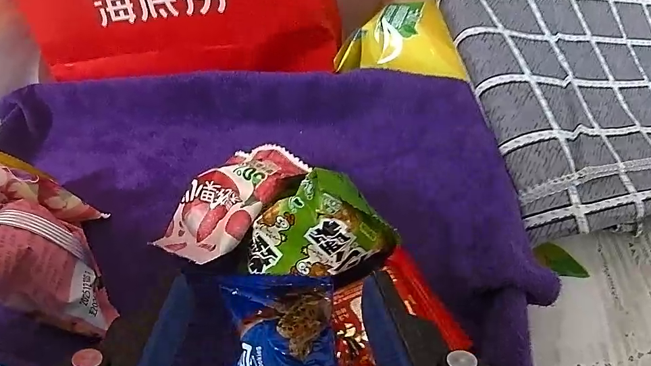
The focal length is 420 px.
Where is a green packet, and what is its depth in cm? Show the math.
Position in the image: (320, 231)
Endpoints: (278, 201), (339, 273)
Apparent span = √((339 − 278)² + (273 − 201)²) = 94 px
True span ≈ 4.0 cm
Distance from the camera = focal length × true span / apparent span = 420 × 4.0 / 94 = 17.9 cm
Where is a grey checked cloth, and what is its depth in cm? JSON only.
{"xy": [602, 57], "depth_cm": 21.7}
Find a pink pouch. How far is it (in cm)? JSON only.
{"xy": [28, 258], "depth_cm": 15.3}
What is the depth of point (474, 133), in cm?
20.5
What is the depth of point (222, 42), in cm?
26.2
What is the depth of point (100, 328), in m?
0.175
